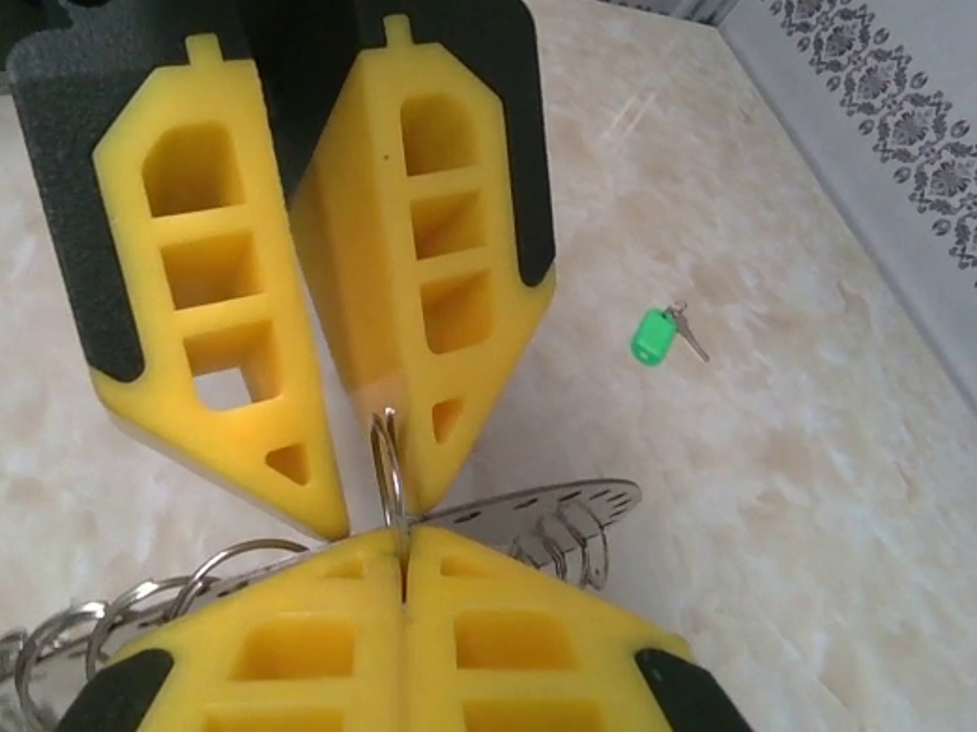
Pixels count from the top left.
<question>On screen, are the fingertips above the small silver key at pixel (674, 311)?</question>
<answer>no</answer>
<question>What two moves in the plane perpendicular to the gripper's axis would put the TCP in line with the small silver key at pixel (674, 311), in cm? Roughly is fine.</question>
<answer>19 centimeters right, then 16 centimeters down</answer>
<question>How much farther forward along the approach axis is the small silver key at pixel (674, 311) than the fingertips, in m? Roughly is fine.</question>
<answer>about 0.37 meters</answer>
